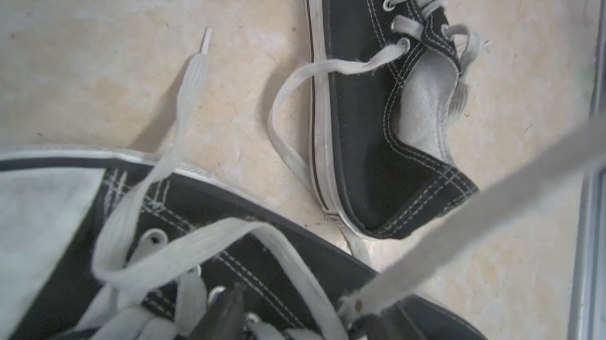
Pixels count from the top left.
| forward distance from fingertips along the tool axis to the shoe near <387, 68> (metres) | 0.100 |
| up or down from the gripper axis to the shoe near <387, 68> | up |
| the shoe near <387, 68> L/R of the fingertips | right |
